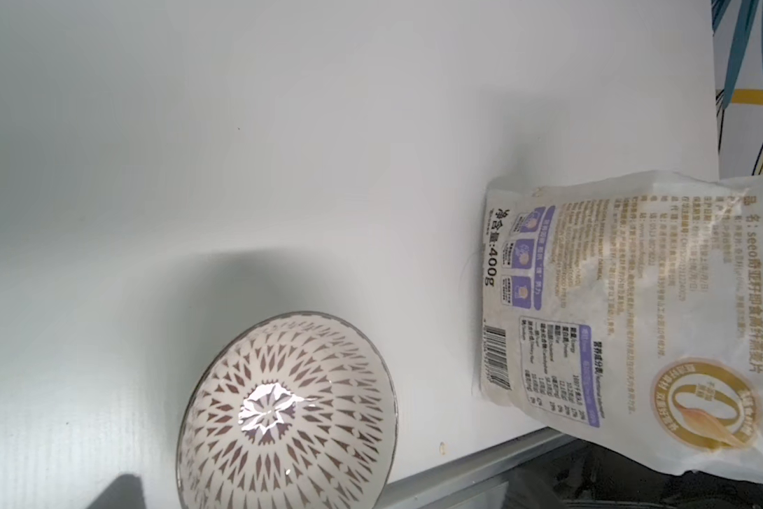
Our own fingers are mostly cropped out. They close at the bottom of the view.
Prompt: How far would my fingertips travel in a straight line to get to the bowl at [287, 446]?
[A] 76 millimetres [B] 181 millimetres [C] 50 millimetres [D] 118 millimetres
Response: [B] 181 millimetres

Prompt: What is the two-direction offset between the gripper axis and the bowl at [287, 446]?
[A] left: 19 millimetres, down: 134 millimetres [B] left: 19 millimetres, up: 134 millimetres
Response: [A] left: 19 millimetres, down: 134 millimetres

